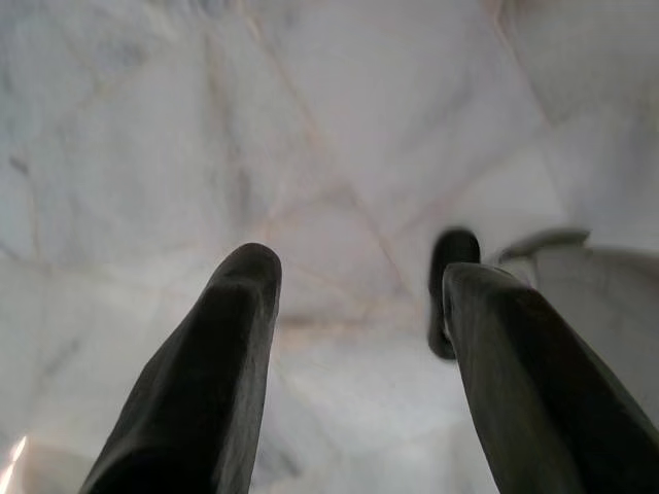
What distance is the point at (553, 96) from the camera at?
From the viewpoint of this photo, the point at (553, 96) is 59.4 cm away.
Give me the depth of the point at (428, 144).
From where the picture was taken, the point at (428, 144) is about 60.8 cm away.
Could you check if the point at (508, 95) is closer to the camera than 50 cm? Write 1 for yes and 0 for no.
0
